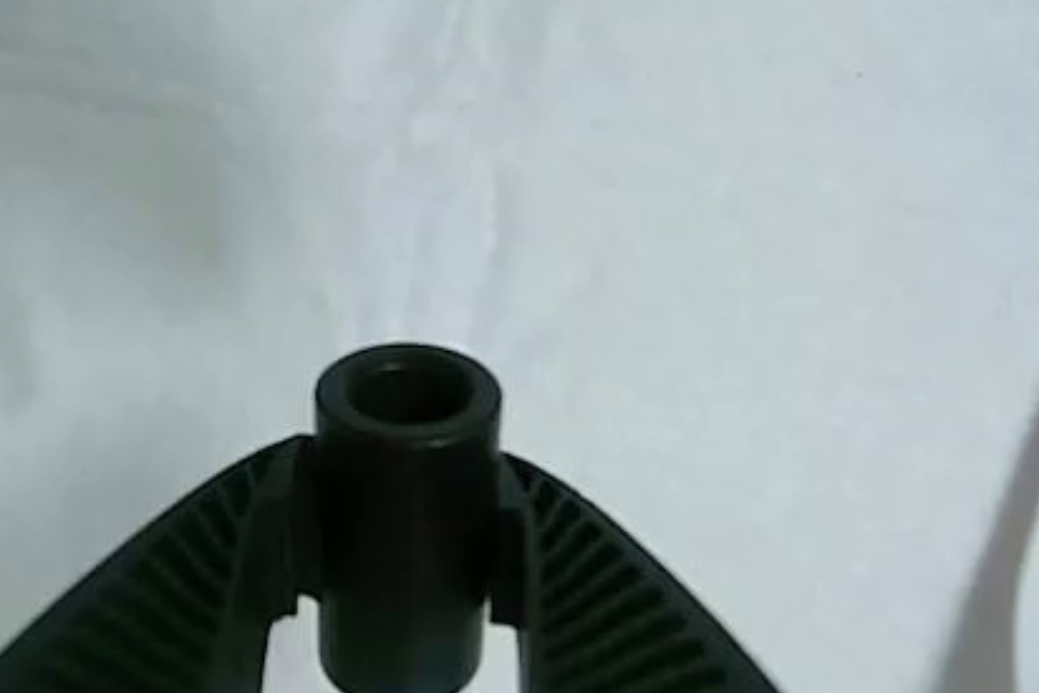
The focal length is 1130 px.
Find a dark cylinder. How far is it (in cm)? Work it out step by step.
Pixel: (404, 447)
Opposite edges: (317, 522), (491, 532)
Size in pixels = √((491 - 317)² + (532 - 522)²) = 174 px
True size ≈ 2.0 cm
Depth = focal length × true size / size in pixels = 1130 × 2.0 / 174 = 13.0 cm
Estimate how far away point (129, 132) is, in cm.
16.6
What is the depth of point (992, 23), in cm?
17.1
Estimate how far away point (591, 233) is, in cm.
17.5
